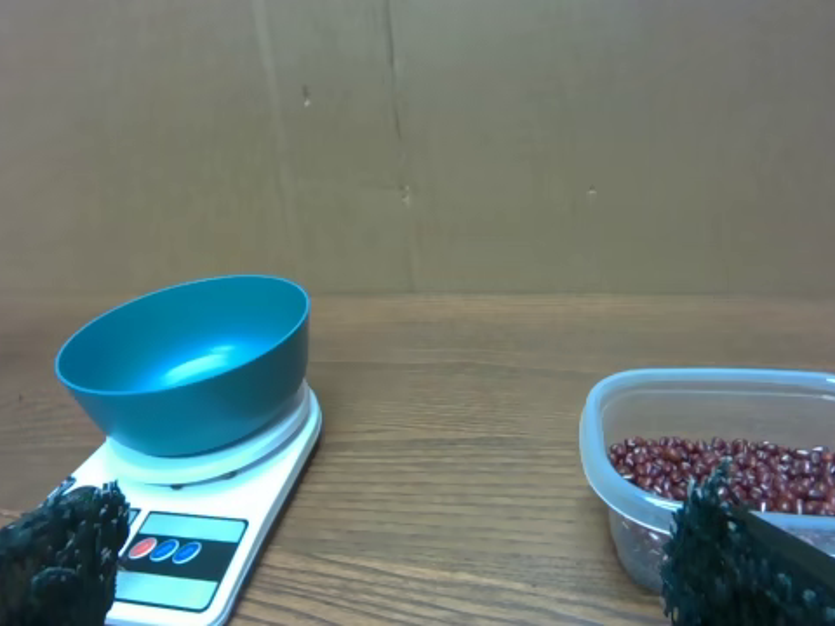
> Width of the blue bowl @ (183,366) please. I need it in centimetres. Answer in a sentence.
From the image, the width of the blue bowl @ (183,366) is estimated at 13.5 centimetres.
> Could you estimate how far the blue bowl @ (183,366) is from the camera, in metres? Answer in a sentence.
Relative to the camera, the blue bowl @ (183,366) sits at a depth of 0.449 metres.
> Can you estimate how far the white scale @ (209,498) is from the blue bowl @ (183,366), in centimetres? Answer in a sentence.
A string stretched from the blue bowl @ (183,366) to the white scale @ (209,498) would measure 14.0 centimetres.
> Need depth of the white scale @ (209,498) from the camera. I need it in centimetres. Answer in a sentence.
The range from the camera to the white scale @ (209,498) is 34.2 centimetres.
